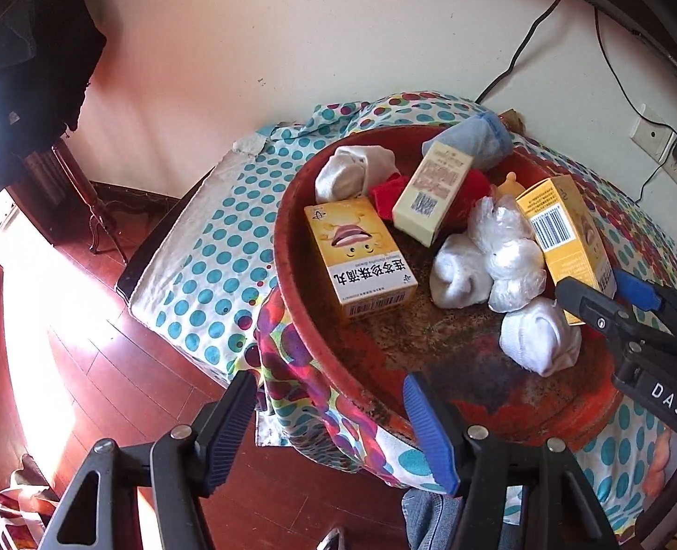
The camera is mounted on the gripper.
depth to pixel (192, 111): 25.1 inches.
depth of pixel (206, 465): 2.2 inches.
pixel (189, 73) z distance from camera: 21.0 inches.
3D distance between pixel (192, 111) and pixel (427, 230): 31.2 inches.
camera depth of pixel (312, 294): 7.7 inches.
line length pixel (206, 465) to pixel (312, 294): 5.7 inches.
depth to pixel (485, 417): 5.8 inches.
